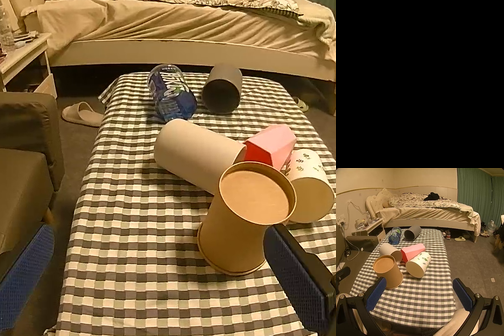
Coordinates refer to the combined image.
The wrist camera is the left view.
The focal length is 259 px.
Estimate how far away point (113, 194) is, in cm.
31.5
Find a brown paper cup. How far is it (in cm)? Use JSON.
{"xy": [241, 222], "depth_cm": 19.2}
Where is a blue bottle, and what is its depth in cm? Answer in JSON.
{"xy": [172, 94], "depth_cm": 38.9}
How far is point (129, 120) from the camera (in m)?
0.43
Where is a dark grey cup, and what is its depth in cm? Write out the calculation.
Position in the image: (222, 94)
Opposite edges: (203, 87), (241, 91)
Apparent size = √((241 − 203)² + (91 − 87)²) = 38 px
Physical size ≈ 6.7 cm
Distance = focal length × physical size ÷ apparent size = 259 × 6.7 ÷ 38 = 45.7 cm
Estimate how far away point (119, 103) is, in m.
0.47
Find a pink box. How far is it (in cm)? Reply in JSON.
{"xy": [270, 146], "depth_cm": 29.8}
